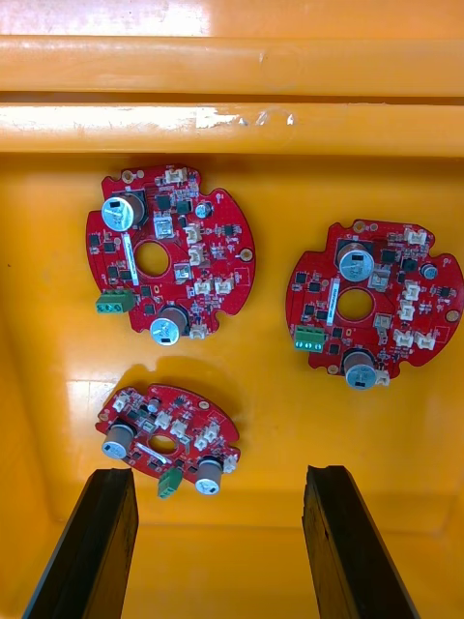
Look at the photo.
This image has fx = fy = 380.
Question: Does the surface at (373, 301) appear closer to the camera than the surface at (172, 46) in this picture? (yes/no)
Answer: no

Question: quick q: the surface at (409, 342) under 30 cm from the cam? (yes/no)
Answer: yes

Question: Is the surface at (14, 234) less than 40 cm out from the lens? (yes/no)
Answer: yes

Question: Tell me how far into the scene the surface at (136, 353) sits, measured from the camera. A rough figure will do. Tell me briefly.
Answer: Somewhere near 23 cm.

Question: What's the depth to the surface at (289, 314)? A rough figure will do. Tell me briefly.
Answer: Somewhere near 21 cm.

